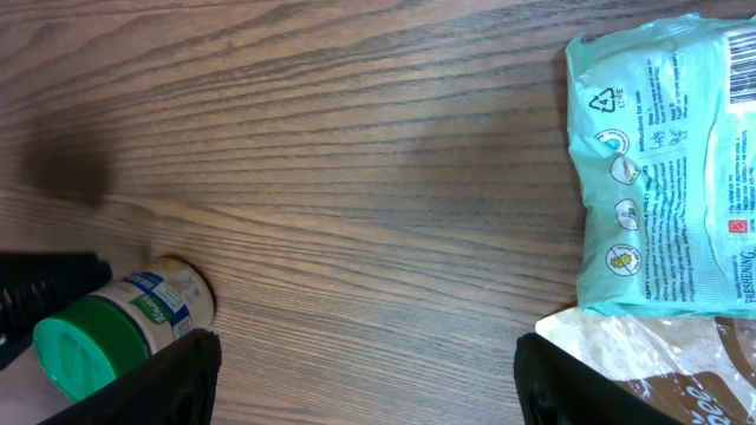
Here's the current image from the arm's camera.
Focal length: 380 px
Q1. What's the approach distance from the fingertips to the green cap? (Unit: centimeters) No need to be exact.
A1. 9 centimetres

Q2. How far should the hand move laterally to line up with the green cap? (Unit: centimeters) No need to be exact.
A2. left 16 centimetres

